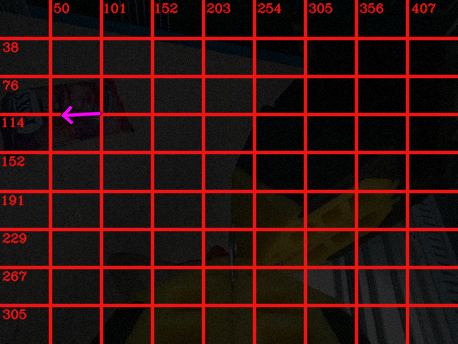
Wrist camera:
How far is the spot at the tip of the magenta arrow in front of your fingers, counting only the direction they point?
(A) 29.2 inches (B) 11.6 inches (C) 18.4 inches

B

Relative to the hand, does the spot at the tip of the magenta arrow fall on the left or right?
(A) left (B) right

A

